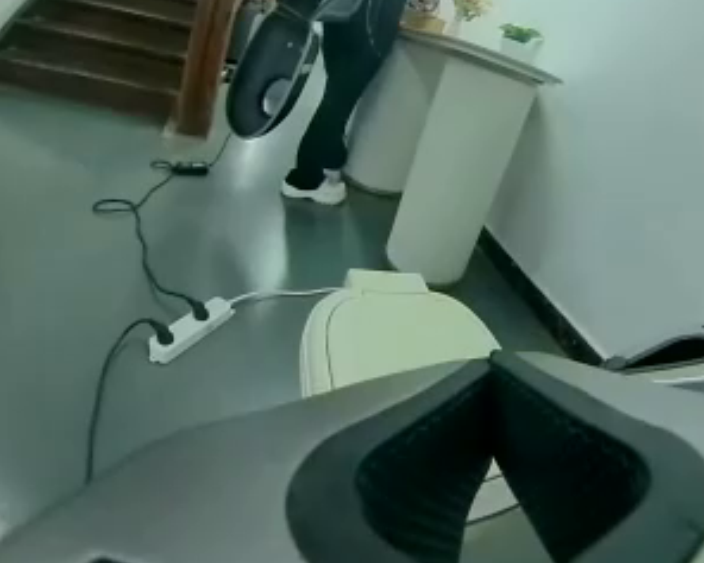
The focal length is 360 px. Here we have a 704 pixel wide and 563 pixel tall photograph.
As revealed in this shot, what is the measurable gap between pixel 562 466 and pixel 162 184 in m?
1.557

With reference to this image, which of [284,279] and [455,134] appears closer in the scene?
[455,134]

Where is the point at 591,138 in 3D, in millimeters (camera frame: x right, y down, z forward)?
(738, -429, 891)

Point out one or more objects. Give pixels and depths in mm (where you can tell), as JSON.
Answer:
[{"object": "bin", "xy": [388, 333], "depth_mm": 412}, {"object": "person", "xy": [369, 13], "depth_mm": 979}, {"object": "stairs", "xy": [91, 15]}]

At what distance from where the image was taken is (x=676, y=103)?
0.584 m

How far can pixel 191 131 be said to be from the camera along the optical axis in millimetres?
1742

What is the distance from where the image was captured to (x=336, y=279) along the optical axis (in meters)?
1.181

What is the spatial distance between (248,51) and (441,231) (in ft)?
3.155

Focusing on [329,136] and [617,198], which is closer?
[617,198]

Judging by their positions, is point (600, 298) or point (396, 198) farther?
point (396, 198)

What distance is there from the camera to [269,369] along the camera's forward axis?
88.2 cm

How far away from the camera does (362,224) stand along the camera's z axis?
149.2 centimetres

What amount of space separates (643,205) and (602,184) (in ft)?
0.537

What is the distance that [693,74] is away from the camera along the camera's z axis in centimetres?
51.6

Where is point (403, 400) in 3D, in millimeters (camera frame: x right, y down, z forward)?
(11, 29, 91)

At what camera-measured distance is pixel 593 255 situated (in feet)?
3.072

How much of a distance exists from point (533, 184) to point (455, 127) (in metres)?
0.457

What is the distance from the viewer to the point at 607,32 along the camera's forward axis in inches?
29.63
